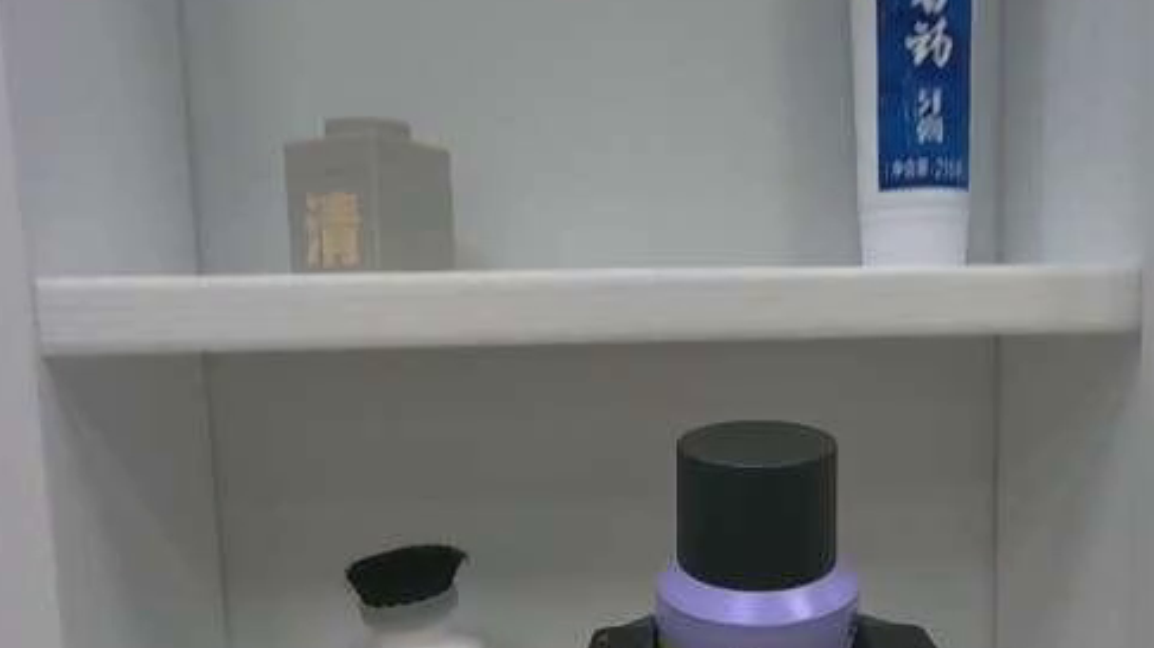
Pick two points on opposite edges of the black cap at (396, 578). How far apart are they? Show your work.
Actual size ~ 2.9 cm
Edges: (355, 589), (463, 561)
Size in pixels = sqrt((463 - 355)**2 + (589 - 561)**2) = 112 px
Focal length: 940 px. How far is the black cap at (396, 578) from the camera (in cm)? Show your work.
Distance from the camera = focal length * actual size / size in pixels = 940 * 2.9 / 112 = 24.3 cm
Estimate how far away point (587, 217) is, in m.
0.309
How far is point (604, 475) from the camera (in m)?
0.320
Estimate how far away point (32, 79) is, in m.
0.206
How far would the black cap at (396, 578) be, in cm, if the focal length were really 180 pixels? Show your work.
Distance from the camera = focal length * actual size / size in pixels = 180 * 2.9 / 112 = 4.7 cm
